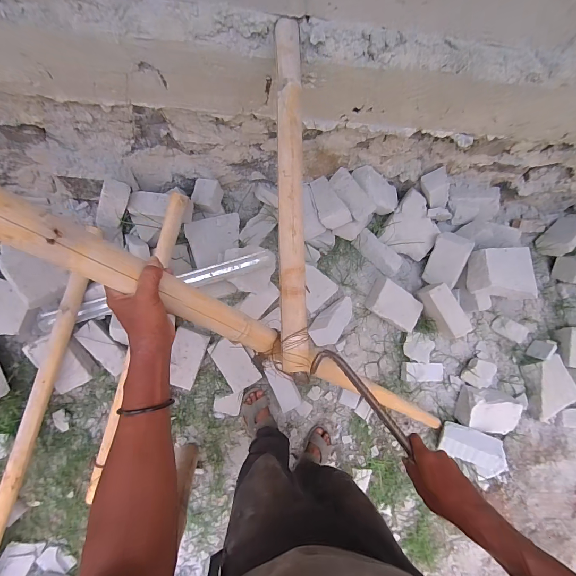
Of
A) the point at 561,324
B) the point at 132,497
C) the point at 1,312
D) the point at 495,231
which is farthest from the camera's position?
the point at 561,324

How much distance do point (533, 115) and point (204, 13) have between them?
88.7cm

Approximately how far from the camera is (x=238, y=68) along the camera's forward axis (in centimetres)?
71.3

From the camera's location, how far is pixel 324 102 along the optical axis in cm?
83.2

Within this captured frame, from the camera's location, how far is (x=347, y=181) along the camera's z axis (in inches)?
43.86

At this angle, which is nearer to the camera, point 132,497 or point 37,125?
point 132,497

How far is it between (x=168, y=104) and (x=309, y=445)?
1.224m

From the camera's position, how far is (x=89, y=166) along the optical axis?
1012mm

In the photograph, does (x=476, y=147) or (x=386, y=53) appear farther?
(x=476, y=147)

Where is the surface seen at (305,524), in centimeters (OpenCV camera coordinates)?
(3.1, 41.2, 55.3)

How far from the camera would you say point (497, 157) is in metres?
1.104

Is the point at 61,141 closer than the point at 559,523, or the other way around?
the point at 61,141

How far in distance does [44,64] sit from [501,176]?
4.816 feet

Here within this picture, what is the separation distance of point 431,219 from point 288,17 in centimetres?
83.2

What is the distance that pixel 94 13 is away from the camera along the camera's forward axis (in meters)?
0.604

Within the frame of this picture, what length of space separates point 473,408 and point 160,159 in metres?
1.460

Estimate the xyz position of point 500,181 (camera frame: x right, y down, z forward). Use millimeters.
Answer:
(850, -427, 1274)

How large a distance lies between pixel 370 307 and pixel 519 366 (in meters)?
0.740

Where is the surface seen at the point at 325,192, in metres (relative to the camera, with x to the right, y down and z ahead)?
(0.135, -0.345, 1.143)

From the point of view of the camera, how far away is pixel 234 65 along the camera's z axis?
0.704 metres

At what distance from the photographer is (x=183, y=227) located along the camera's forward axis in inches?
43.90

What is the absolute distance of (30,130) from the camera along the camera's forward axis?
90.6 centimetres

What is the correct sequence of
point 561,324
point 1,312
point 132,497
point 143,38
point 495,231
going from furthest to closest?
point 561,324 → point 495,231 → point 1,312 → point 143,38 → point 132,497
